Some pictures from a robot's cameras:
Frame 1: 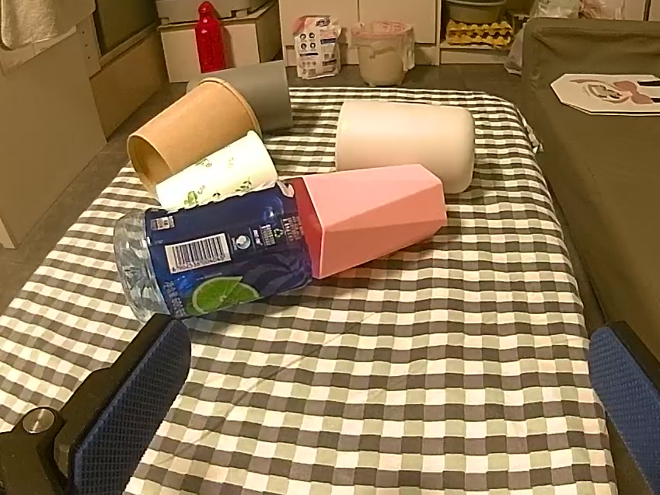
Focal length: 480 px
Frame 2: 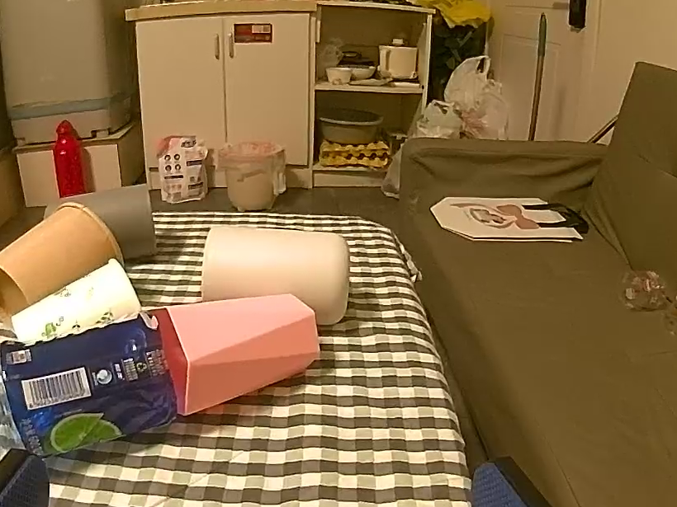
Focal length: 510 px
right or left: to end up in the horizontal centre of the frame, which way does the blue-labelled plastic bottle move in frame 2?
right
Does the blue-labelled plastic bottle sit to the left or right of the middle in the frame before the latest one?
left
